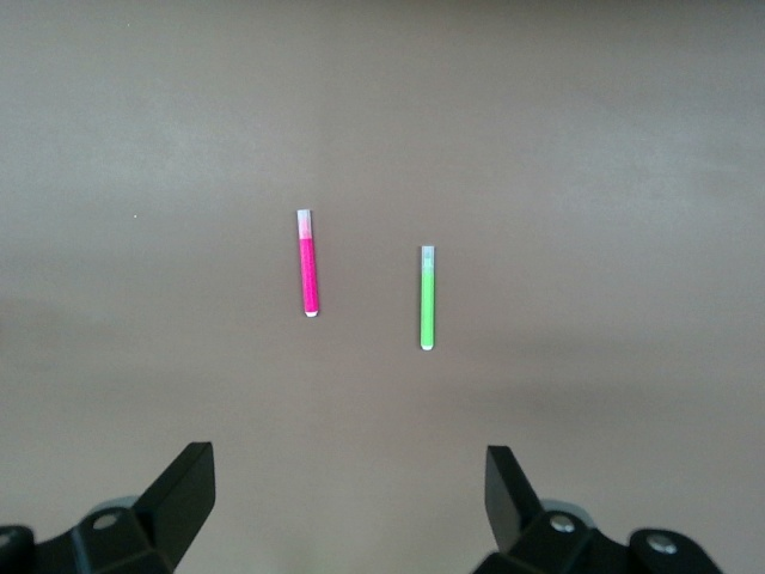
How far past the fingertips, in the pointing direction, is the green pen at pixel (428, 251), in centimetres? Roughly 42.4 cm ahead of the tips.
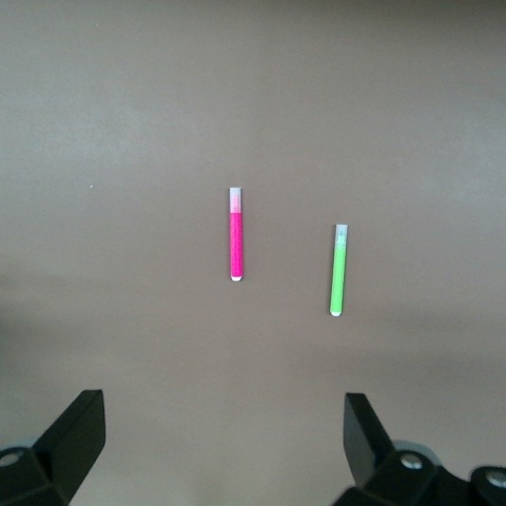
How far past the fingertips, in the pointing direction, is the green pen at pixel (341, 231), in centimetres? Roughly 42.2 cm ahead of the tips.
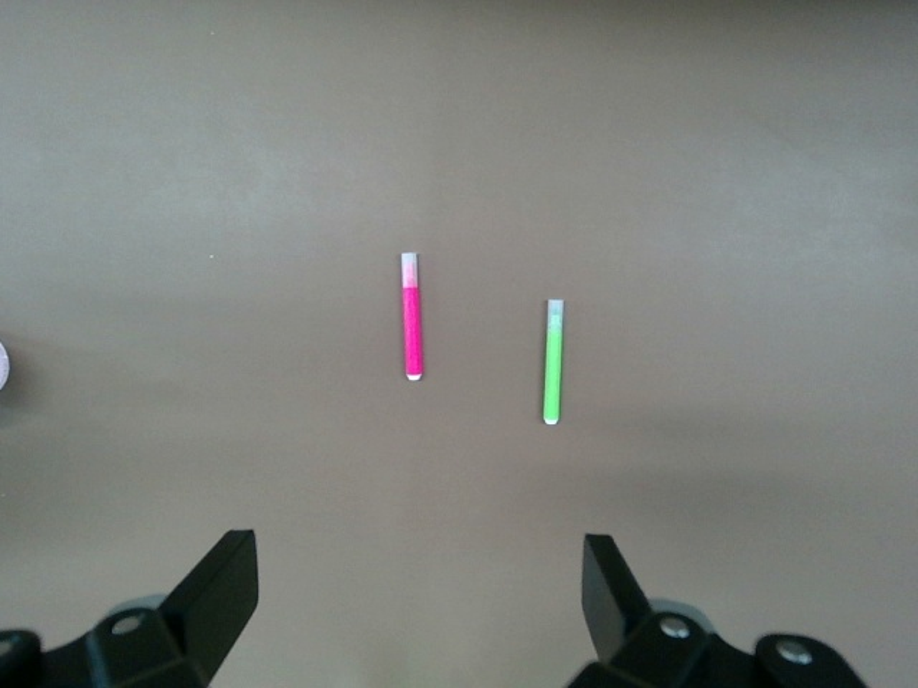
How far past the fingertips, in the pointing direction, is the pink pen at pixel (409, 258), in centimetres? Roughly 42.5 cm ahead of the tips.
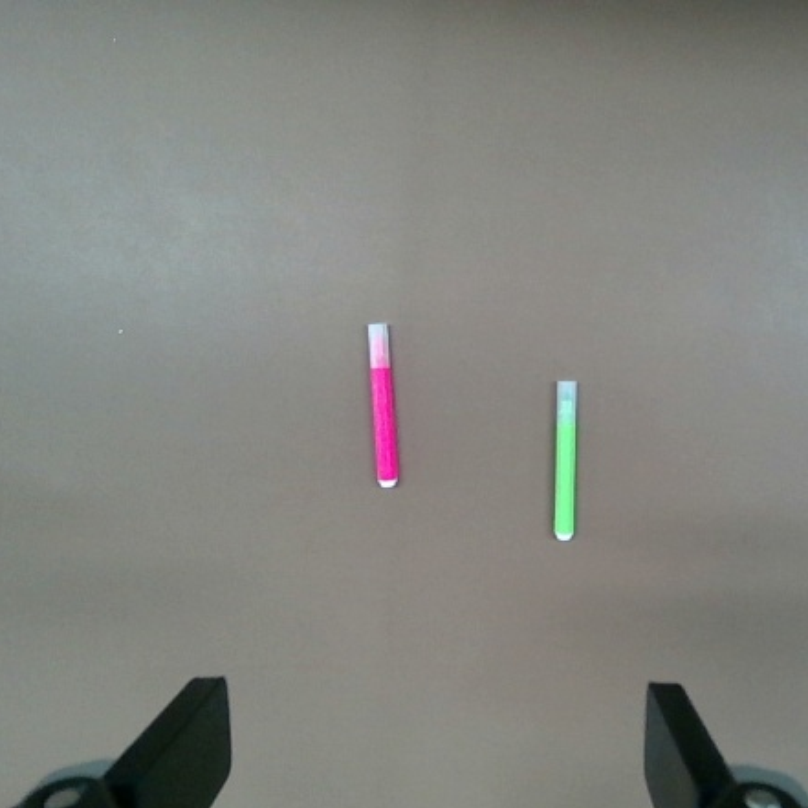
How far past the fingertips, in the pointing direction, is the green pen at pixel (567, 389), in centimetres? Roughly 42.4 cm ahead of the tips.
